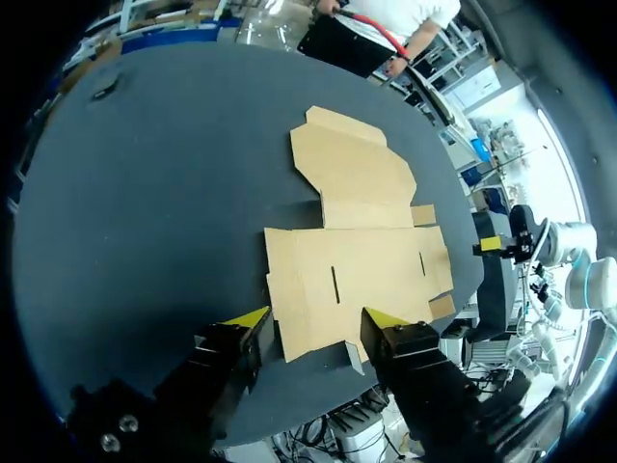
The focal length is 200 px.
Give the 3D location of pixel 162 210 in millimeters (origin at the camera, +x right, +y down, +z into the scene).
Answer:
(-158, -28, 162)

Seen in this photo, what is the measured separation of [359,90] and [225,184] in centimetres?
44.3

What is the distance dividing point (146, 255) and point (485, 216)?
4.247 ft

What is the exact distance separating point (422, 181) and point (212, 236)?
44.4 centimetres

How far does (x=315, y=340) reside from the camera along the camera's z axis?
0.205 meters

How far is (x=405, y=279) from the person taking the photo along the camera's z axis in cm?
30.0

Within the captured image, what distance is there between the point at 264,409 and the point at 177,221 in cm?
21.7

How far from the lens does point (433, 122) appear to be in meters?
1.626

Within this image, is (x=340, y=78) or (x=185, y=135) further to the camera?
(x=340, y=78)

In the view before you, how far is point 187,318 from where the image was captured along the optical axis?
5.95 inches

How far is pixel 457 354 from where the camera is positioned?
3.757ft

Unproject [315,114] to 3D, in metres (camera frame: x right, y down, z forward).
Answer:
(-0.003, -0.212, 0.301)

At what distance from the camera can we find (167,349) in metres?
0.131

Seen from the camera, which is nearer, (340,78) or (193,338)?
(193,338)

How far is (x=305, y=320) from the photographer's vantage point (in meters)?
0.206

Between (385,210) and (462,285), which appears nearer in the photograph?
(385,210)

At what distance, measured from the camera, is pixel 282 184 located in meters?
0.238

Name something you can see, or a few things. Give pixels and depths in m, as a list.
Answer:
- blank (357,251): 0.265 m
